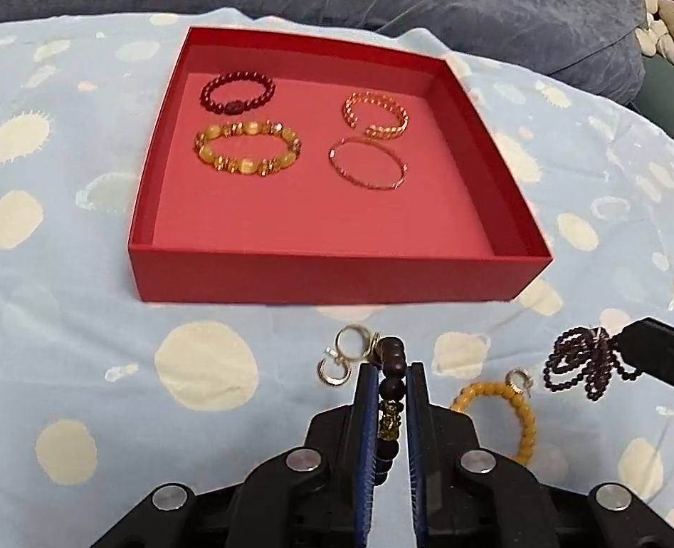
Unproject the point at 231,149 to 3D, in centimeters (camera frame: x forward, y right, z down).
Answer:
(30.8, -7.9, -9.0)

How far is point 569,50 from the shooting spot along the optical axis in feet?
3.072

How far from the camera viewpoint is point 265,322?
9.35 inches

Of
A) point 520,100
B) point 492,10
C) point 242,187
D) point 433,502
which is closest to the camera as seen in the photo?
point 433,502

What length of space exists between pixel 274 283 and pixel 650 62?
1.564 metres

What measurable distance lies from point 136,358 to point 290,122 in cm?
22.2

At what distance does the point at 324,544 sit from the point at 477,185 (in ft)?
1.010

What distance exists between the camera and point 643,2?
3.396 ft

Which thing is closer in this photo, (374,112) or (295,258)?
(295,258)

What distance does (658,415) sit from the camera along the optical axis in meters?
0.253

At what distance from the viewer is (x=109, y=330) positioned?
0.212 metres

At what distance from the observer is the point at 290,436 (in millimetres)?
206

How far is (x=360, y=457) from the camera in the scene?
0.081m

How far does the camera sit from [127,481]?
173mm

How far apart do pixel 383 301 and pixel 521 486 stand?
193 millimetres

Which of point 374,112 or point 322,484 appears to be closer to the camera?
point 322,484

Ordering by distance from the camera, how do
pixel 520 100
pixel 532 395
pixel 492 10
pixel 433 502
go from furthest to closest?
1. pixel 492 10
2. pixel 520 100
3. pixel 532 395
4. pixel 433 502

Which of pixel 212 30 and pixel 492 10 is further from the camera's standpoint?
pixel 492 10

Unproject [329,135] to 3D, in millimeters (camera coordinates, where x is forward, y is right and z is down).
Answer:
(343, -8, -112)

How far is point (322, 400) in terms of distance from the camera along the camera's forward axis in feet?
0.724

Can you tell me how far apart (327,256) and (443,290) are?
83mm

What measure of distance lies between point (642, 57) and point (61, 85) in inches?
60.19

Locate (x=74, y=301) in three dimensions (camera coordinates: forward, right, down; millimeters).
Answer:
(214, -148, 16)
